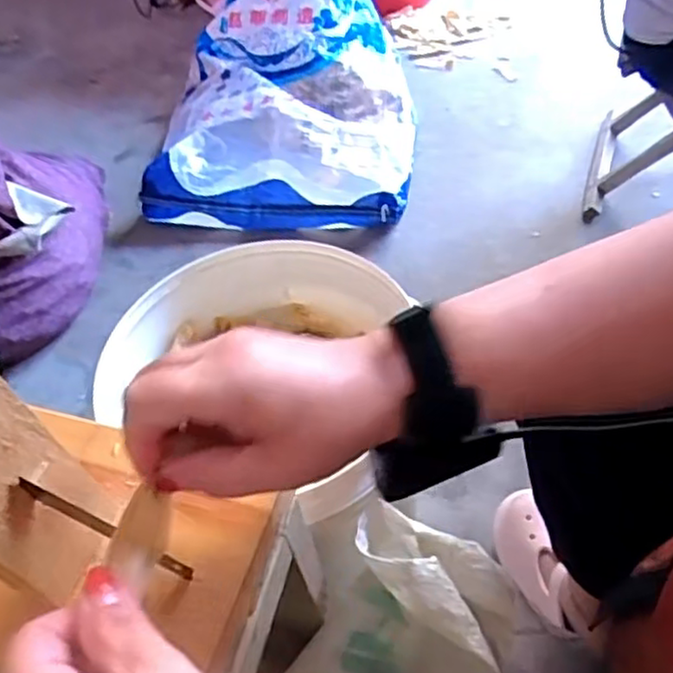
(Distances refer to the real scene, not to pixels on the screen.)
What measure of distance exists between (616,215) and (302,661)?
0.921 metres

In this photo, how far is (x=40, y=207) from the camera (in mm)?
1046

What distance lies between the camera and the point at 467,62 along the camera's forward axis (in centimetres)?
153.7

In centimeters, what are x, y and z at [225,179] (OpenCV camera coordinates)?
(-19.6, -28.3, 123.0)

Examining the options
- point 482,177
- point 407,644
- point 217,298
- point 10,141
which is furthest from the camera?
point 10,141

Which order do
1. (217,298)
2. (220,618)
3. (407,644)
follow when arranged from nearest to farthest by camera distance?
1. (220,618)
2. (407,644)
3. (217,298)

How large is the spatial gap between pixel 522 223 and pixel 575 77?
0.505 m

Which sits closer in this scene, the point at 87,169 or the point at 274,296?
the point at 274,296

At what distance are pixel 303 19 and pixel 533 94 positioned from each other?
0.516 meters

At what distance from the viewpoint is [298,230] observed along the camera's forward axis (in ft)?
3.983

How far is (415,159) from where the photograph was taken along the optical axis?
4.247ft

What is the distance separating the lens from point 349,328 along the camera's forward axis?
73.5 cm

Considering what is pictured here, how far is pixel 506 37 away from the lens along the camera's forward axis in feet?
5.289

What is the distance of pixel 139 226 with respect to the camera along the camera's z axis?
1284mm

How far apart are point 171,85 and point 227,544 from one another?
141.7 centimetres

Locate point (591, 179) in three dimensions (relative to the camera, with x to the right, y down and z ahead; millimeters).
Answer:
(472, -291, 1211)

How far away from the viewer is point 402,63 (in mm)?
1494

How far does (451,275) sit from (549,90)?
25.46 inches

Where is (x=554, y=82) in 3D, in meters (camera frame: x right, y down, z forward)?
(0.504, -0.585, 1.508)

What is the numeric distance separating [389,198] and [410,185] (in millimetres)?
78

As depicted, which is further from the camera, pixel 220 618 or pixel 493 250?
pixel 493 250

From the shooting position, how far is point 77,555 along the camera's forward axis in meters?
0.357
